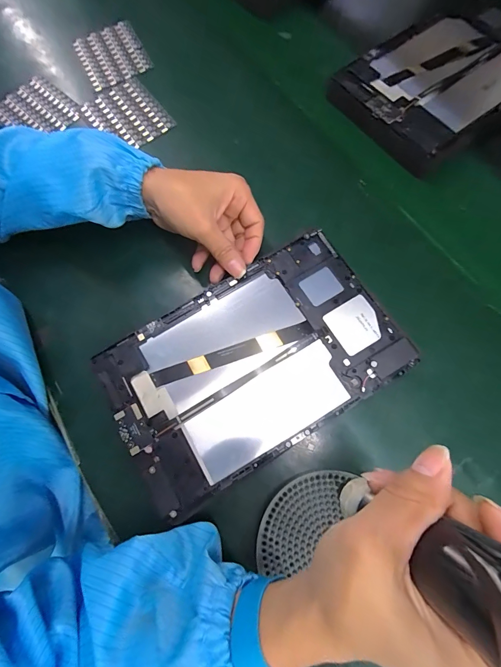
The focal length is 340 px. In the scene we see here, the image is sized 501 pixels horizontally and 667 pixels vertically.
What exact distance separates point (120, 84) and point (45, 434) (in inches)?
16.19

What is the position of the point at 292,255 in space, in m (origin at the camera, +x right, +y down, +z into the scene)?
(0.038, -0.071, 0.307)

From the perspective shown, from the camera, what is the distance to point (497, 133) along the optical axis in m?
0.381

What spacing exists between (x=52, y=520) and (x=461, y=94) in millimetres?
600

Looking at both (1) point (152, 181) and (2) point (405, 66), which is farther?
(2) point (405, 66)

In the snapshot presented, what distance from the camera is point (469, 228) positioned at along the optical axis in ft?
1.117

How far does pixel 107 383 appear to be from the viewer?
286mm

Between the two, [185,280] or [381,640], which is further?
[185,280]

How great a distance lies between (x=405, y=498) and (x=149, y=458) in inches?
7.57

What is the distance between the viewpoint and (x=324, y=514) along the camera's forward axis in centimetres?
26.7

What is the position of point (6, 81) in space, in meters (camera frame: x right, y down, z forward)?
(-0.395, -0.408, 0.534)

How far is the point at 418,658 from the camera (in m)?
0.131

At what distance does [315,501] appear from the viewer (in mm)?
271

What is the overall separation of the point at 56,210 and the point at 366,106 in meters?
0.325

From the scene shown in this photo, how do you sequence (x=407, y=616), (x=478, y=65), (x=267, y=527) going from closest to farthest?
(x=407, y=616) < (x=267, y=527) < (x=478, y=65)

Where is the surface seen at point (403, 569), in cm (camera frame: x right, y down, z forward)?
(6.2, 9.6, 14.0)

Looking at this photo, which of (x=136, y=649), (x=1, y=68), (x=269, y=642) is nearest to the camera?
(x=269, y=642)

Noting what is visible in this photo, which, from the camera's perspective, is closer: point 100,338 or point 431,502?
point 431,502

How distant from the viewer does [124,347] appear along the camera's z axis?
0.294 meters

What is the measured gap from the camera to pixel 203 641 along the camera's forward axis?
183 mm

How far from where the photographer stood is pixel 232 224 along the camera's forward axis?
320mm

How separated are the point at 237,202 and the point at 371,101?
197mm

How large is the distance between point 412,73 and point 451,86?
0.044 m
